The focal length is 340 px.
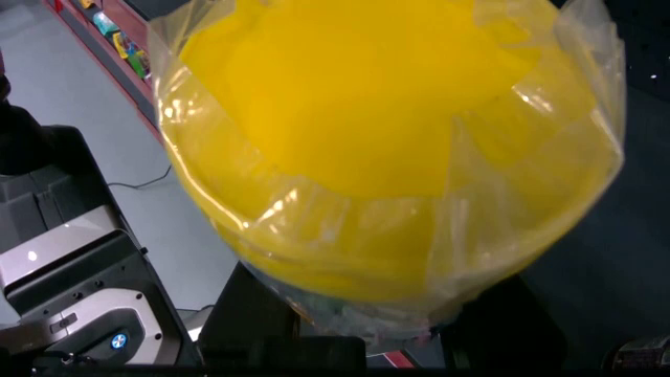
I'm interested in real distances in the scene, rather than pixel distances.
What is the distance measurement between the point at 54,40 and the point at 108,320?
7.786 ft

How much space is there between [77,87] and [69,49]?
35.1cm

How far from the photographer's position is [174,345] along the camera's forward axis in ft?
1.36

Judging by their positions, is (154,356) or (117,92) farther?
(117,92)

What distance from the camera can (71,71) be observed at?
1.89 m

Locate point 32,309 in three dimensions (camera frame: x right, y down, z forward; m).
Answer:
(-0.368, 0.146, 0.427)

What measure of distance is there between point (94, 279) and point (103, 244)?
4.5 centimetres

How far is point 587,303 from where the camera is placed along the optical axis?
0.24m

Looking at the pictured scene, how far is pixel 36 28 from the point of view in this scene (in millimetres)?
2115

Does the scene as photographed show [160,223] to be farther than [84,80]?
No

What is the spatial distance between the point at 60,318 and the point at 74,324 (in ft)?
0.07

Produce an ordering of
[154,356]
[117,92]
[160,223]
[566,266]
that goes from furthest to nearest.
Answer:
[117,92], [160,223], [154,356], [566,266]

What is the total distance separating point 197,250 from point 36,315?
0.93 metres

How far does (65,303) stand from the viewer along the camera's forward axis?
1.413 feet

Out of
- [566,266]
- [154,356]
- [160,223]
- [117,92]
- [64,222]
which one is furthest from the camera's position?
[117,92]

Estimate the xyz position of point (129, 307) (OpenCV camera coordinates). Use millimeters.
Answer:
(-250, 144, 426)

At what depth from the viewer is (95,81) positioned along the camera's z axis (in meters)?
1.83

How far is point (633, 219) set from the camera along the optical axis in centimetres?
27.3

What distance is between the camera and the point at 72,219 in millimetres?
479

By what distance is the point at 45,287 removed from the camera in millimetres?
434

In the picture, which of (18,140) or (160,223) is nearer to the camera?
(18,140)

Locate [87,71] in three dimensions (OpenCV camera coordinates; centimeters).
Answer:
(-133.7, -65.4, 187.9)

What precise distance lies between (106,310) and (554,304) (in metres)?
0.47
